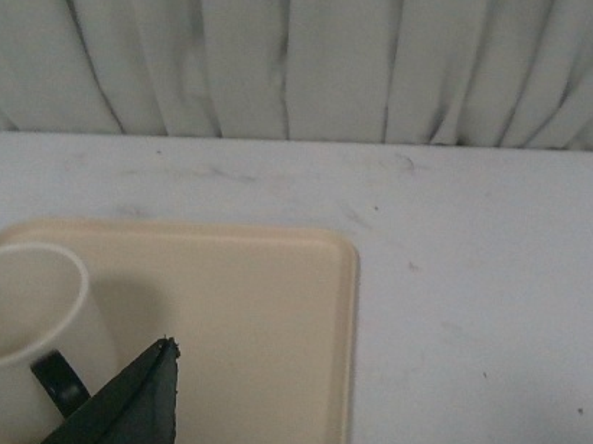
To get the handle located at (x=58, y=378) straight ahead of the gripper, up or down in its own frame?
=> down
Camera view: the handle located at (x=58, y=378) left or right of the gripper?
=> left
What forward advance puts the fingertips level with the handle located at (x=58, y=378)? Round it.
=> approximately 0.14 meters
